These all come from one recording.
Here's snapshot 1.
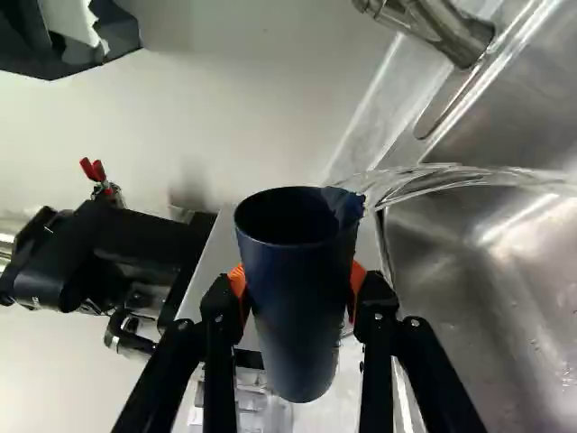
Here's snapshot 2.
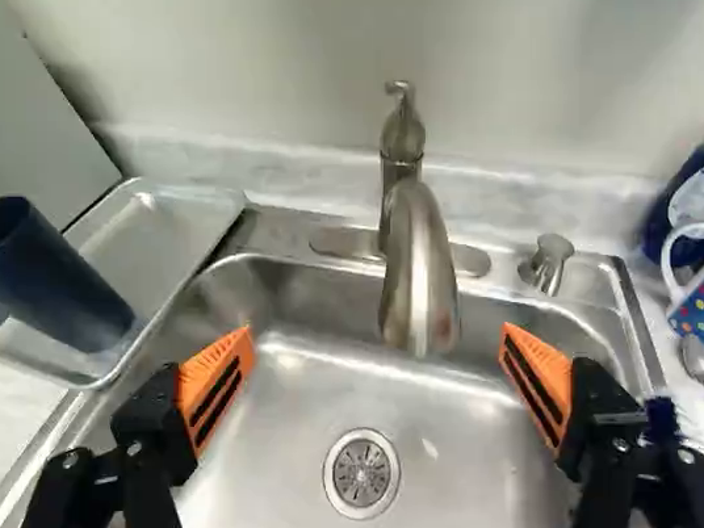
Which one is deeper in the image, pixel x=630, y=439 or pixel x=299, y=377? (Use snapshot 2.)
pixel x=299, y=377
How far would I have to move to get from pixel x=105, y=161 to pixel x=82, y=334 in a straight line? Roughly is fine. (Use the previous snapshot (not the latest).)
around 63 cm
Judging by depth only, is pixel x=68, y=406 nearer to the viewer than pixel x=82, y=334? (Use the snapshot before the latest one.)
yes
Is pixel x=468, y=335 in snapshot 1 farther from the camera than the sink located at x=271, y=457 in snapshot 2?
no
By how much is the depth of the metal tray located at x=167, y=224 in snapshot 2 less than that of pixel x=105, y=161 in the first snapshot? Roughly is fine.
9 cm
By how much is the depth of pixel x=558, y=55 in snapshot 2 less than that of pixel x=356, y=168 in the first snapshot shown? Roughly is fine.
21 cm
